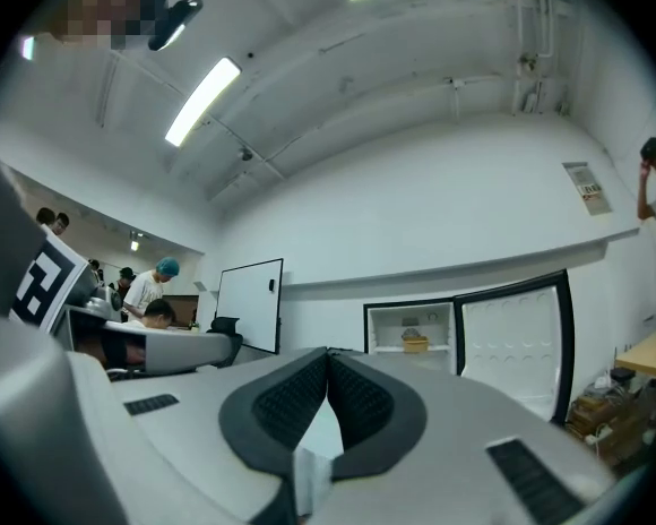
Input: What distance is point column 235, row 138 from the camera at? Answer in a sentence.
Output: I'd estimate 1.63 metres.
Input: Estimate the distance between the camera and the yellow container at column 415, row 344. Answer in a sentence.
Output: The depth is 0.62 metres.
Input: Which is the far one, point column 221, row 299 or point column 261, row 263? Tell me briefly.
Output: Point column 221, row 299, by depth.
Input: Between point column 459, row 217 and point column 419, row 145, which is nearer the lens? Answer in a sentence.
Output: Point column 459, row 217 is the nearer one.
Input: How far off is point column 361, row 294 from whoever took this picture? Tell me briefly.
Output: Roughly 1.47 metres from the viewpoint.
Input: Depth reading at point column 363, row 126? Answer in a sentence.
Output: The depth is 1.60 metres.
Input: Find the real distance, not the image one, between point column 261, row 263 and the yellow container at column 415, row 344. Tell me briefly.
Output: Just about 1.64 metres.
